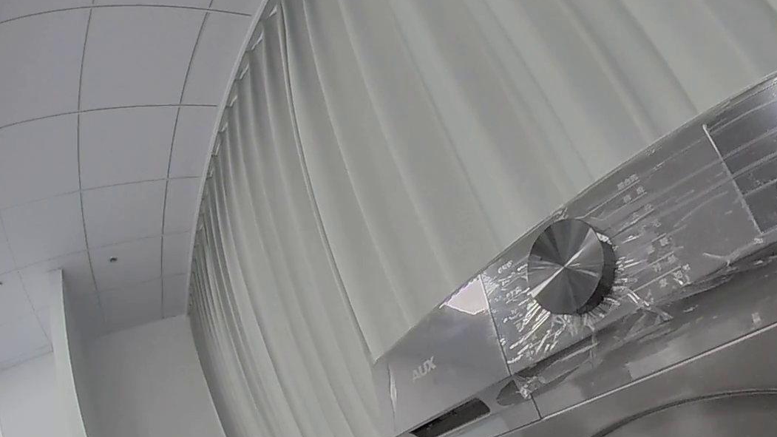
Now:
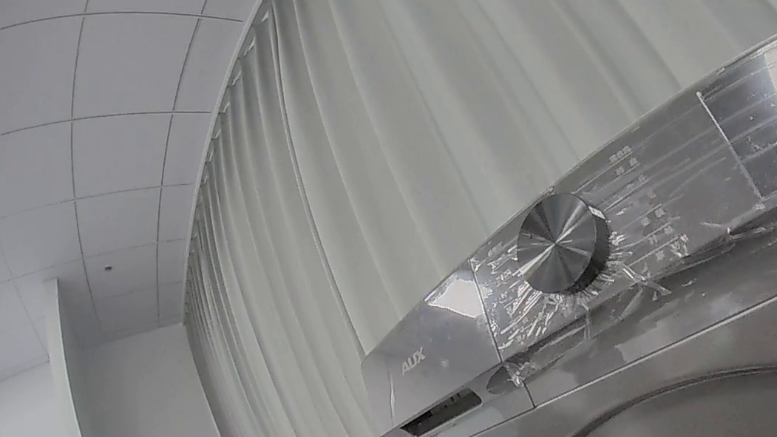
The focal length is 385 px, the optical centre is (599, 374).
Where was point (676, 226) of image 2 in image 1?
[679, 255]
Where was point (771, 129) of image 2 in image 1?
[772, 164]
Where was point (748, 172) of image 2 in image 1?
[749, 207]
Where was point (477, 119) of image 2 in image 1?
[486, 123]
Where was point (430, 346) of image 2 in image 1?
[440, 356]
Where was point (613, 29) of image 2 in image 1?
[621, 36]
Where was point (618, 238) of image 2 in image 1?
[624, 264]
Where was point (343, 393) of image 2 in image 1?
[347, 390]
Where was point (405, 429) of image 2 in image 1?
[414, 433]
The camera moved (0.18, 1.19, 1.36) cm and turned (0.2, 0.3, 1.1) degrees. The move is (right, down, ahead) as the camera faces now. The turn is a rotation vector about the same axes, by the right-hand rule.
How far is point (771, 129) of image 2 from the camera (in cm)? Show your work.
Same point in image 1: (772, 164)
Lens distortion: too large to triangulate
Estimated depth ~ 15.9 cm
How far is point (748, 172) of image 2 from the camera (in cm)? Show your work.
Same point in image 1: (749, 207)
Lens distortion: too large to triangulate
Estimated depth ~ 16.8 cm
